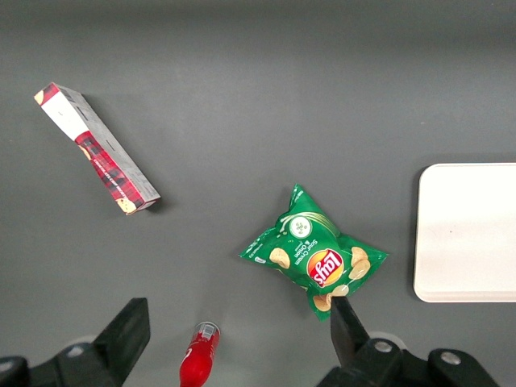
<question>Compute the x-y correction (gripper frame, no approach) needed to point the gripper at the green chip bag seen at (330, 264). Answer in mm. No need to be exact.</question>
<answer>130 mm to the right, 114 mm down</answer>
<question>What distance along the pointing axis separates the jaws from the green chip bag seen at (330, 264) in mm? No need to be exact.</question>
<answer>Around 336 mm</answer>
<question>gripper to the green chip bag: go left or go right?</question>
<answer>Right</answer>
